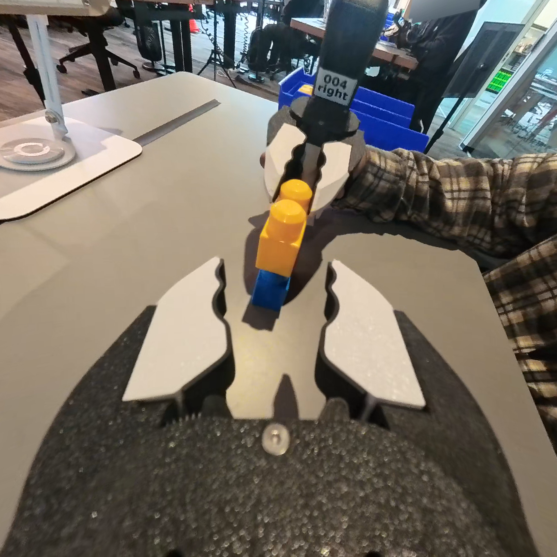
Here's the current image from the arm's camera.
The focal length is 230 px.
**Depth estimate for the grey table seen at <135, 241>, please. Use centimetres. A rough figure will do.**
26 centimeters.

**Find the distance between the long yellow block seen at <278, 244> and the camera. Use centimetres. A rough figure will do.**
17 centimeters.

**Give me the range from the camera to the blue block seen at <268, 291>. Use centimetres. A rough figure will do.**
22 centimeters.

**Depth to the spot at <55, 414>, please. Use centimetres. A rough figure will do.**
16 centimeters.

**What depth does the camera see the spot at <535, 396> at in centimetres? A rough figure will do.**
28 centimeters.

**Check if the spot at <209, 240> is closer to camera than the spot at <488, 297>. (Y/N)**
Y.

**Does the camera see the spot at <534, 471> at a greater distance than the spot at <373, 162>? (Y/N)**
N.

